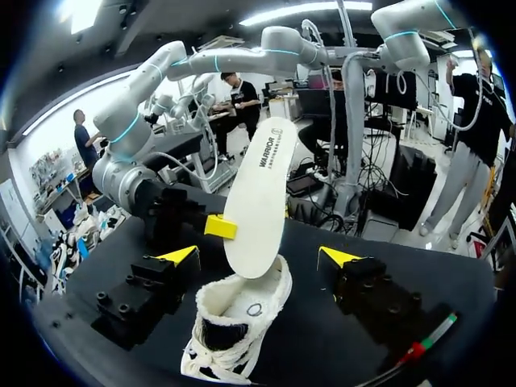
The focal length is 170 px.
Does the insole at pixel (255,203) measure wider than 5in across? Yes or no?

No

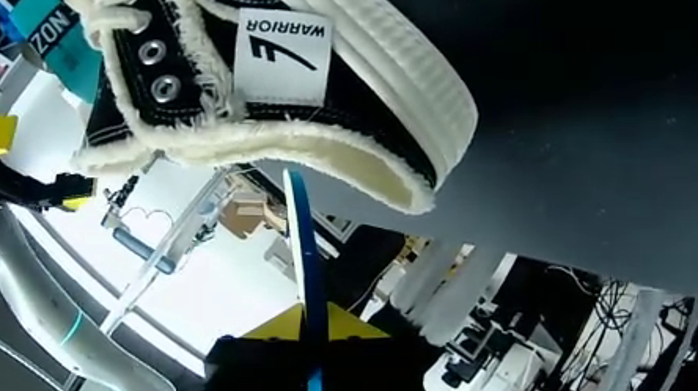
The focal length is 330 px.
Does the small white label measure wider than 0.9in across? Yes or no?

Yes

